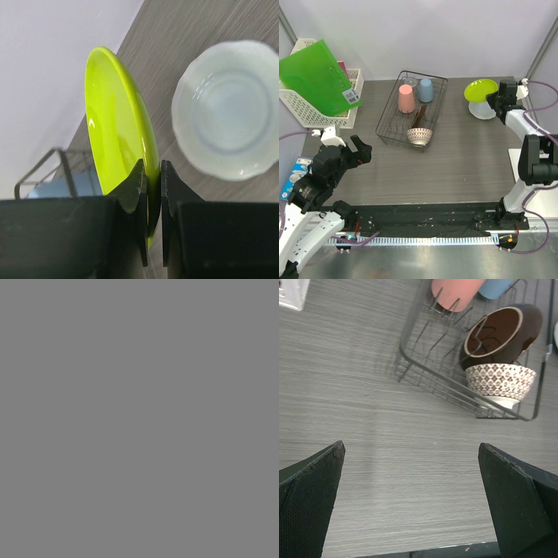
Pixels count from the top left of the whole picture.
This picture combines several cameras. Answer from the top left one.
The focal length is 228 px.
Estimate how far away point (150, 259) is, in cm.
36.3
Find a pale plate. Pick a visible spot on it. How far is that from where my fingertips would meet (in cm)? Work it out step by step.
Where the fingertips would meet: pixel (156, 166), depth: about 14.9 cm
Pale plate: pixel (237, 116), depth: about 24.9 cm
Ahead = object depth - fingertip depth = 24.9 - 14.9 = 10.0 cm
Right of the fingertips: about 8.7 cm
Down from the fingertips: about -4.3 cm
Distance = sqrt(ahead^2 + right^2 + down^2) = sqrt(10.0^2 + 8.7^2 + (-4.3)^2) = 13.9 cm
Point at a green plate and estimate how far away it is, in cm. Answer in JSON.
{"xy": [116, 133], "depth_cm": 19.9}
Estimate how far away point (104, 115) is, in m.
0.204
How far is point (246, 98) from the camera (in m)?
0.240
